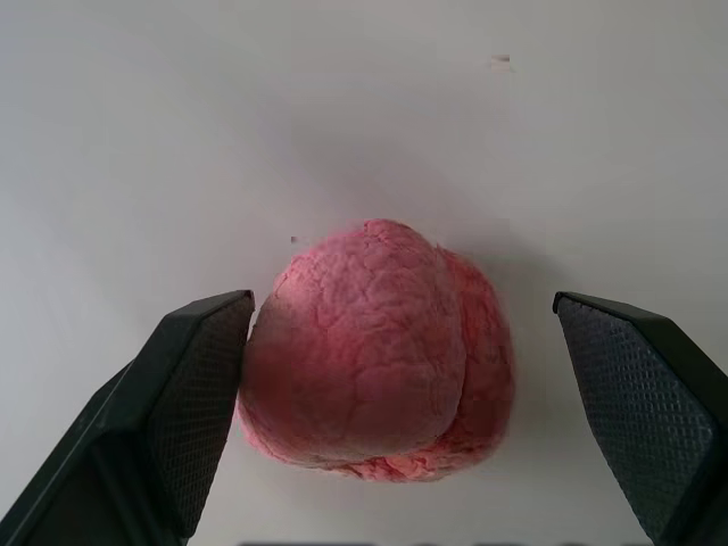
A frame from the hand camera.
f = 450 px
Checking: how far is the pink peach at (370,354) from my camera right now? about 8 cm
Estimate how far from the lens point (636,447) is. about 7 cm
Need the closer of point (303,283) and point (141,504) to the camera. point (141,504)
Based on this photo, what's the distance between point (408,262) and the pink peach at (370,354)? about 2 cm
